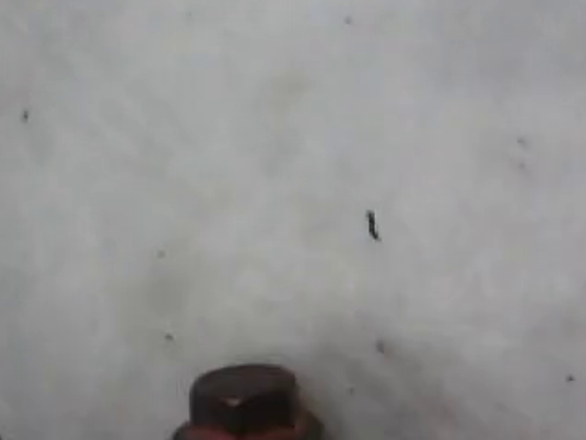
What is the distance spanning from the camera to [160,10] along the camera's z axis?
0.13m

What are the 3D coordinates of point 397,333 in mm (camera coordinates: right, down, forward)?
(15, 17, 133)

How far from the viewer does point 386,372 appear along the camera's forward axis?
0.437 feet

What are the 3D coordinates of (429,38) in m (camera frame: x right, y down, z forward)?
(0.020, -0.026, 0.133)

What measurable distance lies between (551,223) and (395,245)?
0.076 feet

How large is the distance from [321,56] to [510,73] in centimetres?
2.7

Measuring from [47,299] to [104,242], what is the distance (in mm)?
12

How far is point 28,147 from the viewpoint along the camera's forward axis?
133 mm

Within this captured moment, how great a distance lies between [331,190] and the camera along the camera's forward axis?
5.25 inches

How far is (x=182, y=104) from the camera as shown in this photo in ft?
0.44

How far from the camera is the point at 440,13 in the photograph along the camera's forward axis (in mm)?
133

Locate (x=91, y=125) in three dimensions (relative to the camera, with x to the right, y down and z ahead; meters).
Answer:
(-0.029, -0.014, 0.133)

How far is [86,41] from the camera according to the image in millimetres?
132

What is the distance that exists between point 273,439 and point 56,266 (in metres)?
0.04

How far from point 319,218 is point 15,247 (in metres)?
0.04

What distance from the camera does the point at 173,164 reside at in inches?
5.24

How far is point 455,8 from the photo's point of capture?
133mm

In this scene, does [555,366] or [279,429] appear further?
[555,366]

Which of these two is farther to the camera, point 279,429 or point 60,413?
point 60,413
